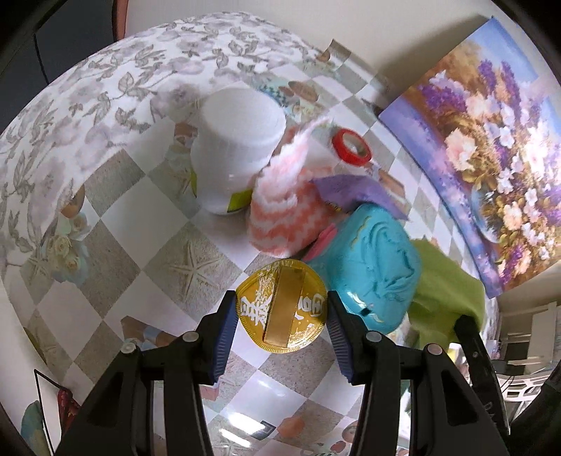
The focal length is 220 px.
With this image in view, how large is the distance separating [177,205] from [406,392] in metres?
0.380

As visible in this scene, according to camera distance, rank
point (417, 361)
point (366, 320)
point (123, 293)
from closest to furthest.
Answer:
point (417, 361)
point (366, 320)
point (123, 293)

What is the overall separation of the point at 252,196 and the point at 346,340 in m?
0.095

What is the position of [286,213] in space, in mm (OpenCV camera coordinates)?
(5, -19, 154)

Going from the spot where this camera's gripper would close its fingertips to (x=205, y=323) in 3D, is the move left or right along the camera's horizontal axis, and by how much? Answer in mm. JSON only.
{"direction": "left", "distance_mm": 33}

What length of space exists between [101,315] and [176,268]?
3.45 inches

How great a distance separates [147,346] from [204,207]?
0.436ft

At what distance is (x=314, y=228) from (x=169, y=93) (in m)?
0.244

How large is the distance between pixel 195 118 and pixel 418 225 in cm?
34.7

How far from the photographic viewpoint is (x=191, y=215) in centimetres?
18.1

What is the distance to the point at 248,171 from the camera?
125mm

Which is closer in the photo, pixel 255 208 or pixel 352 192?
pixel 255 208

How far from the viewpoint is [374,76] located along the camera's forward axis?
304 millimetres

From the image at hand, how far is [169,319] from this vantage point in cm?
15.4

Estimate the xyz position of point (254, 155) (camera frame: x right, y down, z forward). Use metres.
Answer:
(-0.014, -0.046, 0.111)

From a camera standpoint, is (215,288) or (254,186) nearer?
(254,186)

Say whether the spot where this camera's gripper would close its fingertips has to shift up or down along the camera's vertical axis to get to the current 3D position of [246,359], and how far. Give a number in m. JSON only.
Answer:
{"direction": "down", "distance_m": 0.070}

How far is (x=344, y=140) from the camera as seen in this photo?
10.20 inches

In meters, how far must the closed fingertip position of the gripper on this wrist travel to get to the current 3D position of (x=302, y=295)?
0.026

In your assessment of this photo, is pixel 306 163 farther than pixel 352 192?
Yes

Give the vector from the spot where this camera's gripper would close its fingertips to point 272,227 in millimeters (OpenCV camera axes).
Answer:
(-5, -44, 20)

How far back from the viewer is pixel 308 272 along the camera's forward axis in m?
0.112

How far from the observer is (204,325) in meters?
0.086

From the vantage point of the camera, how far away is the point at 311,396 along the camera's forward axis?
0.583 feet

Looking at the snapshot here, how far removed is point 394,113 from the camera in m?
0.303

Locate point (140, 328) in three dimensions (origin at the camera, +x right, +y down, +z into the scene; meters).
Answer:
(-0.117, 0.074, 0.142)

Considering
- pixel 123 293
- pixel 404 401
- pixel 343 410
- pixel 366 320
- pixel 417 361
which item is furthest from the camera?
pixel 404 401
